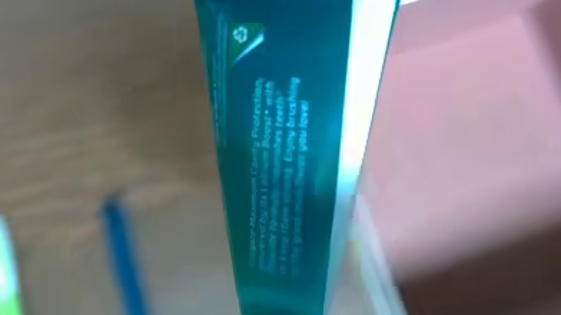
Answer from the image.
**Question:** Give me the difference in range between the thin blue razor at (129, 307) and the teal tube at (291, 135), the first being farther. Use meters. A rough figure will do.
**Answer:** approximately 0.22m

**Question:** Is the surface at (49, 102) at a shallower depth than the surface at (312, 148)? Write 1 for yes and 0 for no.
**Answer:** 0

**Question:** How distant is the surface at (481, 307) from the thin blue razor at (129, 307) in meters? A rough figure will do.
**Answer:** approximately 0.23m

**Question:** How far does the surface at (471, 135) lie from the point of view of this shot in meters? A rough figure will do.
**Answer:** approximately 0.32m

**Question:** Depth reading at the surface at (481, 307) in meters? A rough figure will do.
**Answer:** approximately 0.30m

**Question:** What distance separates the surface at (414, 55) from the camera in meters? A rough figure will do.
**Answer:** approximately 0.33m

